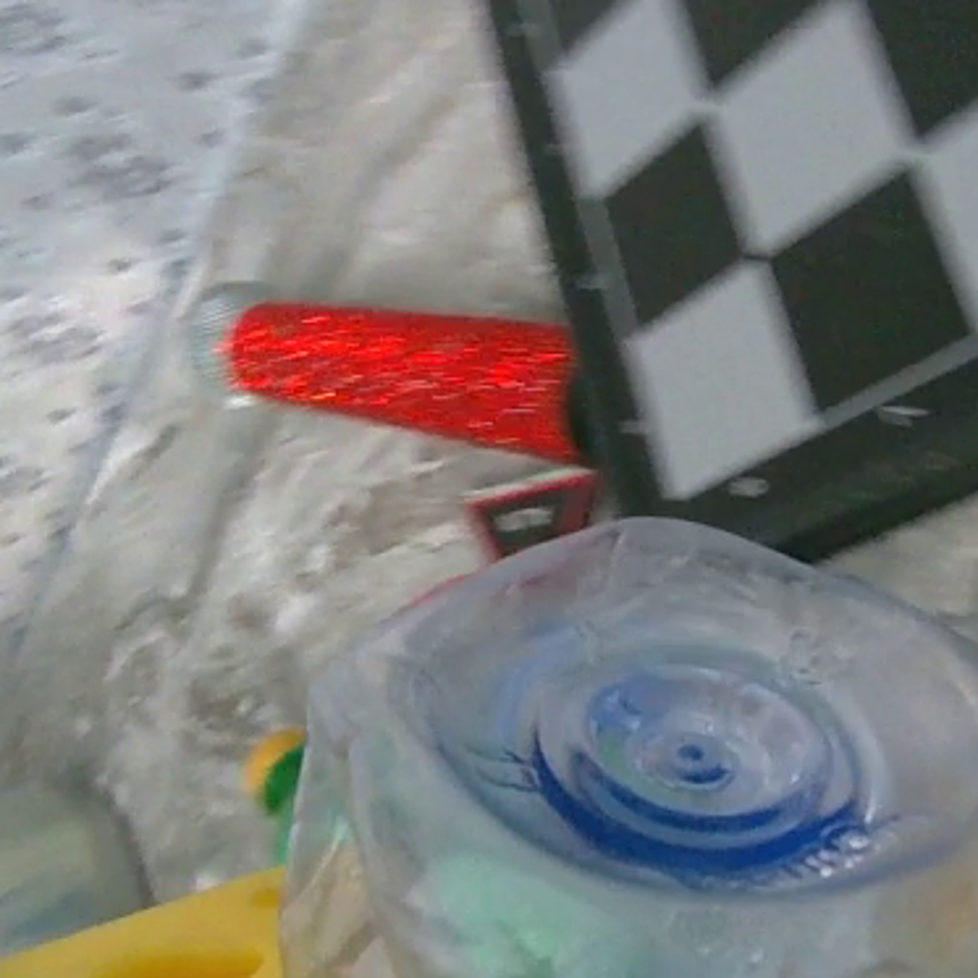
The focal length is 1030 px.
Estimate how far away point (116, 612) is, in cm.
57.4
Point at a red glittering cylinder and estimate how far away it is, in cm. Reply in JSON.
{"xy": [473, 378], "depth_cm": 29.4}
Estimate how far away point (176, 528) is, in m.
0.521
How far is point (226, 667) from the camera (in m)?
0.478
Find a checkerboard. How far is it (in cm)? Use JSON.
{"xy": [945, 169], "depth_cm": 19.1}
